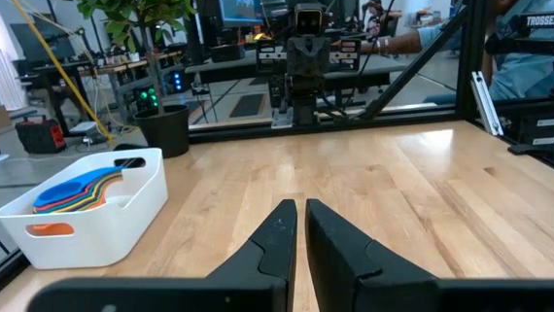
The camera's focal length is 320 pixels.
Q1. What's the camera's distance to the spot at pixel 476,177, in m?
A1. 0.475 metres

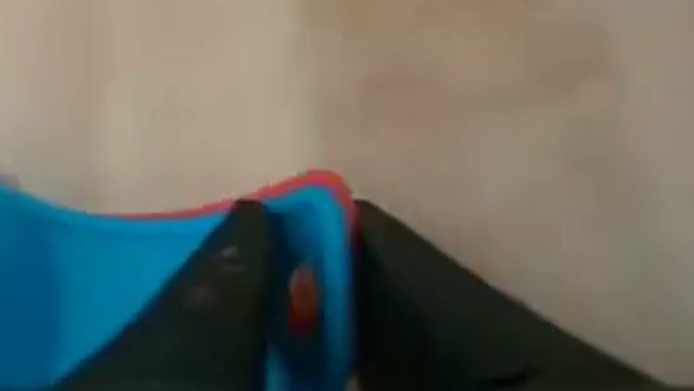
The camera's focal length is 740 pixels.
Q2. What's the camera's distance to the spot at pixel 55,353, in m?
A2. 0.108 metres

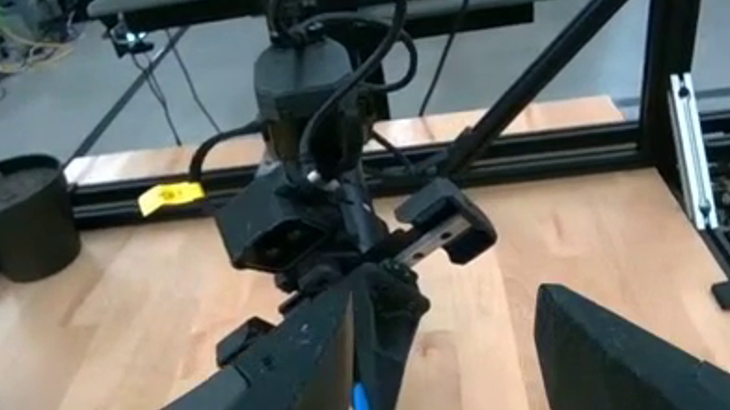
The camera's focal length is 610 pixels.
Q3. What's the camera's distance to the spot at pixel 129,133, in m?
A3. 3.072 metres

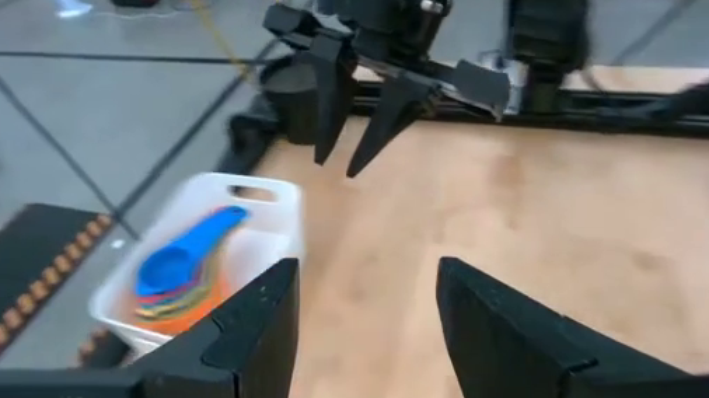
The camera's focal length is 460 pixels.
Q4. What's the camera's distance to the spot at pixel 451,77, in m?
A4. 0.293 metres

